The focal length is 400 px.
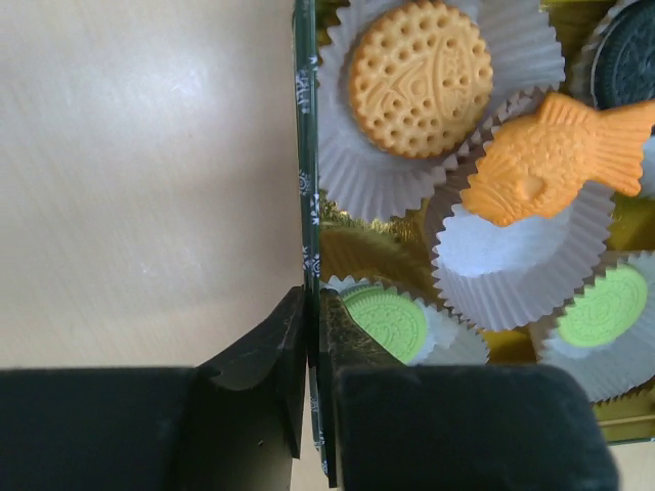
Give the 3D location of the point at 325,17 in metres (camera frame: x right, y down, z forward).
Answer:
(-0.001, -0.073, 0.123)

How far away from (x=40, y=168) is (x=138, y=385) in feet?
0.46

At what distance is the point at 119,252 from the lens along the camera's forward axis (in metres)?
0.15

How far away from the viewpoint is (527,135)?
0.12 metres

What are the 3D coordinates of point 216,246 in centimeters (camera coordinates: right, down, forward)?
(-4.5, -0.2, 15.8)

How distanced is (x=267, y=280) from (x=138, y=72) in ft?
0.29

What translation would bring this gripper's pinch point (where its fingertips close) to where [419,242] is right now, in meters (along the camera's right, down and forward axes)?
(0.040, -0.019, 0.006)

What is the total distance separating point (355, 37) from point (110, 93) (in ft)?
0.27

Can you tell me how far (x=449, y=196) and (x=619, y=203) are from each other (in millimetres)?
86

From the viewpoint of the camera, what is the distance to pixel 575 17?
0.14m

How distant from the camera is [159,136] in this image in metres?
0.14

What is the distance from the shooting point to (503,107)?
4.91 inches

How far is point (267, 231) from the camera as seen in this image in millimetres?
158

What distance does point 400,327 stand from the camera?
15.3 cm

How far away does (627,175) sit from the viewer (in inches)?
4.97

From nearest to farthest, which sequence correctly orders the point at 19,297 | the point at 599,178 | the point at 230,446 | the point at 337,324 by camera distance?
the point at 230,446 → the point at 337,324 → the point at 599,178 → the point at 19,297

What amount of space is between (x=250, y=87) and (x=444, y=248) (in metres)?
0.09

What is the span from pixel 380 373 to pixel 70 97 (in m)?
0.14

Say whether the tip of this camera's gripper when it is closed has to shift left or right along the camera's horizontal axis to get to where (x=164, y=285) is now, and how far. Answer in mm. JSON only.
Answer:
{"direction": "left", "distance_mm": 61}

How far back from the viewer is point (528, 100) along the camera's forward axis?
12.2cm

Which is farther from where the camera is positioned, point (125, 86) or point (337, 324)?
point (125, 86)

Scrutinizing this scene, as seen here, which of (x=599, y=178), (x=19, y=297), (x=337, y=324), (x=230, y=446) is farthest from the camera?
(x=19, y=297)

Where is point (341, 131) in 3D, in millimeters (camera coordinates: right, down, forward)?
(4, -40, 132)

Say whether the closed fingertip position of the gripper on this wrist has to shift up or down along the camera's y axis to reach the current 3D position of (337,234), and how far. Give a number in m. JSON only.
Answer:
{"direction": "up", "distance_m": 0.022}

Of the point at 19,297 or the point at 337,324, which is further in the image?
the point at 19,297

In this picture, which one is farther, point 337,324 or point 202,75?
point 202,75

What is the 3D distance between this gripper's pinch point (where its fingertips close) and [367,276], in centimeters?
2.1
